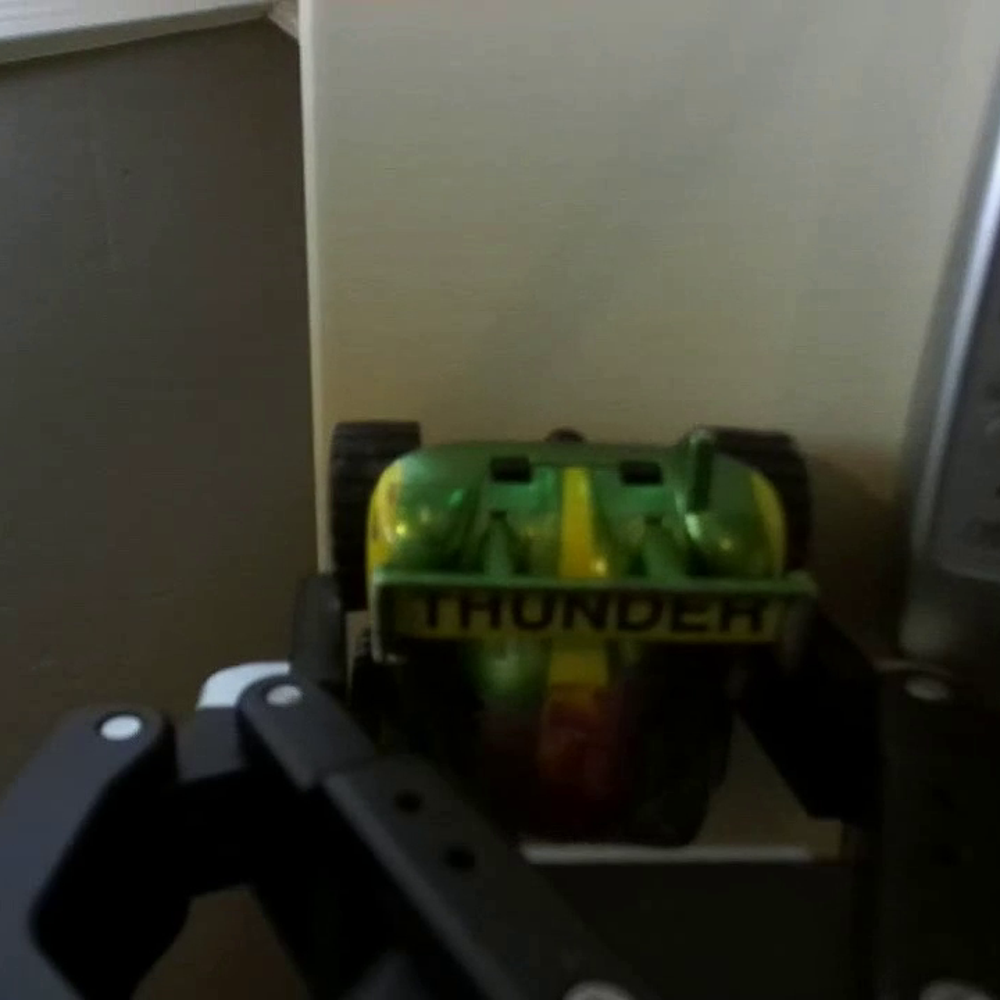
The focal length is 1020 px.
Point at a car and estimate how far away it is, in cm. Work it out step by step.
Location: (570, 571)
Edge pixels: (365, 629), (797, 640)
Size in the image = √((797 − 365)² + (640 − 629)²) = 432 px
Actual size ≈ 5.3 cm
Depth = focal length × actual size ÷ size in the image = 1020 × 5.3 ÷ 432 = 12.5 cm
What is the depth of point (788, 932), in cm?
8.6
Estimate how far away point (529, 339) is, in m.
0.156
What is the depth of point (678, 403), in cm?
15.4
